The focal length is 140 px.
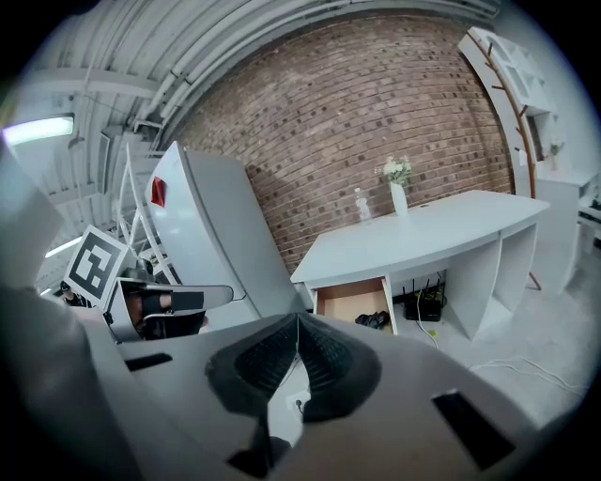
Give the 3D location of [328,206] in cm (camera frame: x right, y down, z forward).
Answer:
(19.6, -24.6, 93.6)

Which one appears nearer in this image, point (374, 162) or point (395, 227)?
point (395, 227)

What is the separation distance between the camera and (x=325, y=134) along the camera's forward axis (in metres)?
0.78

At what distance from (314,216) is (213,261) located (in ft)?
2.27

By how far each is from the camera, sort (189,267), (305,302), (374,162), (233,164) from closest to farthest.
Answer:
1. (189,267)
2. (374,162)
3. (233,164)
4. (305,302)

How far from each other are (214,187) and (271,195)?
451 mm

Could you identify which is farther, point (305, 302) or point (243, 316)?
point (305, 302)

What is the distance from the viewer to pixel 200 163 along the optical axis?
1.869 feet

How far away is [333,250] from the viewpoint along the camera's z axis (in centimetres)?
63.3

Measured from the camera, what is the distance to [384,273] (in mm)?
396

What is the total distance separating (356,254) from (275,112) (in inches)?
42.79

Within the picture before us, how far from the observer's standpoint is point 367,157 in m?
0.76

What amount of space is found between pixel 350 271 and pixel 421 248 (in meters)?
0.23

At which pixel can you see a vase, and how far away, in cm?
(398, 196), 66.1 cm

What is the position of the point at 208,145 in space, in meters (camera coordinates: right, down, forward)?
(-0.825, -0.890, 1.016)

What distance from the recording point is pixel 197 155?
22.00 inches

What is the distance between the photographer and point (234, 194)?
780mm

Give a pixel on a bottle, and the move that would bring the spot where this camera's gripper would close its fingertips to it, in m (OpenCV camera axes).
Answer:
[360, 204], offset (0.350, -0.268, 0.644)

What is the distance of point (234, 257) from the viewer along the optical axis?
66.0 centimetres
